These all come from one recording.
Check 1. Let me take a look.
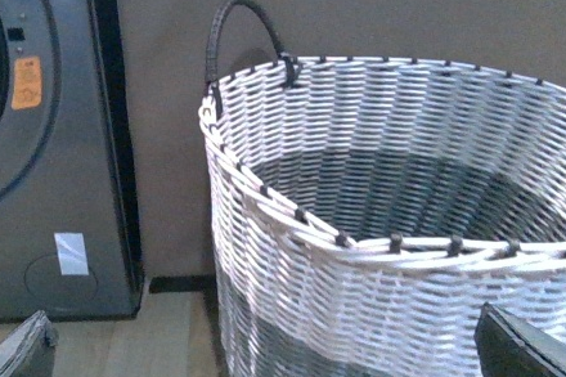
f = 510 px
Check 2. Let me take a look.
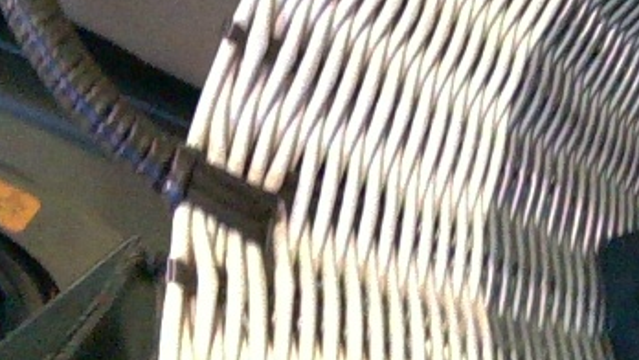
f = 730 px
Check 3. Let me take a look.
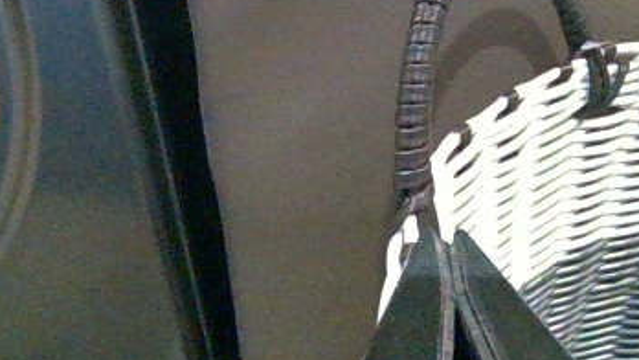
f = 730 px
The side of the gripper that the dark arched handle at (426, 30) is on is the right.
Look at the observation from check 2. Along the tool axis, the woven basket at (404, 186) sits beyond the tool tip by 110 millimeters.
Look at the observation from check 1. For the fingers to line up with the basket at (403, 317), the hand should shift 118 millimeters right.
